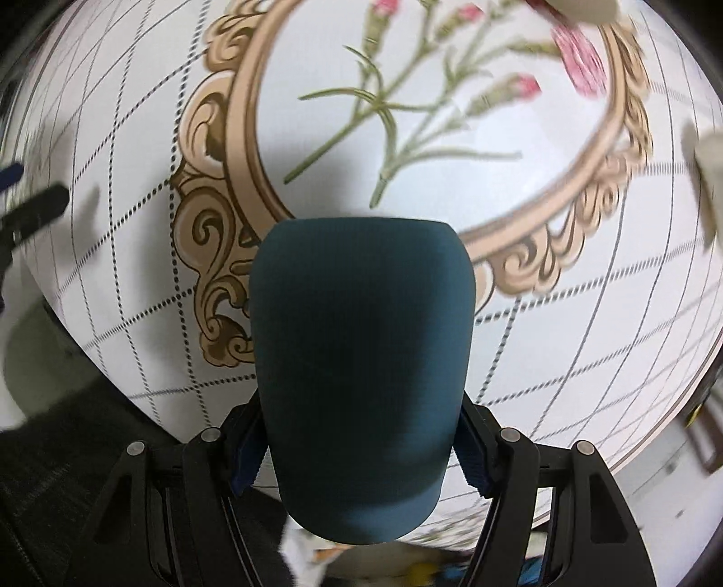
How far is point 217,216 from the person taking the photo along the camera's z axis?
97 mm

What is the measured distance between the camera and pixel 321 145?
8.5 cm

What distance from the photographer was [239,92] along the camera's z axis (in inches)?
2.95

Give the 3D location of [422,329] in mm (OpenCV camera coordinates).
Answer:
(15, 6, 66)

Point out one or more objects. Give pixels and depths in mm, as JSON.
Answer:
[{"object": "dark teal cup", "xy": [361, 375], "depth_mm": 68}]

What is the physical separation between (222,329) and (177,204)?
0.199 feet

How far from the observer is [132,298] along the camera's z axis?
11.4 cm

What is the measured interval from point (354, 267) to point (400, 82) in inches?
2.87

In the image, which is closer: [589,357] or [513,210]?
[513,210]

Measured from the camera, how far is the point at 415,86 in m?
0.074

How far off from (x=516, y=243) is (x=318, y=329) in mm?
89

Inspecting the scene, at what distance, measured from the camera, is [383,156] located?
0.286ft

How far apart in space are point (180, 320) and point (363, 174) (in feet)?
0.354

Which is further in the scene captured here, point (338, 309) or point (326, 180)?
point (326, 180)

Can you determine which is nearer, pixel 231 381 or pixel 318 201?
pixel 318 201

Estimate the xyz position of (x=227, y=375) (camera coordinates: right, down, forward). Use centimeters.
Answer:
(-6.7, 3.5, 12.9)

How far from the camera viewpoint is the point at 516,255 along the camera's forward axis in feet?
0.340

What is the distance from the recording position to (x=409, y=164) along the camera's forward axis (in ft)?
0.290
